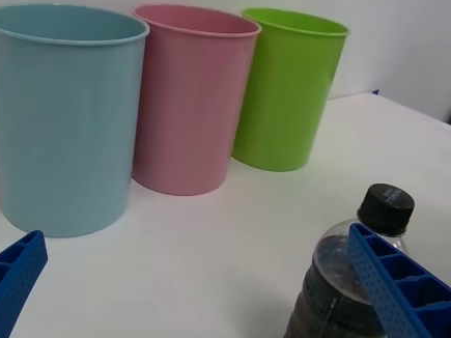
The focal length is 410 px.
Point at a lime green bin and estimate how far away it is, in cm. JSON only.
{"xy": [287, 86], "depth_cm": 56.7}
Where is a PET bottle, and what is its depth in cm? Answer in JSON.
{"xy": [345, 304], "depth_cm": 27.3}
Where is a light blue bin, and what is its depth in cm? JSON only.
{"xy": [58, 115], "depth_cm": 36.7}
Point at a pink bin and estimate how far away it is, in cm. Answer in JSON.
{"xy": [190, 97], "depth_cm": 47.4}
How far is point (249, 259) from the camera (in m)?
0.453
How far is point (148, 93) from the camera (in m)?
0.486
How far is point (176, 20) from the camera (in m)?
0.579
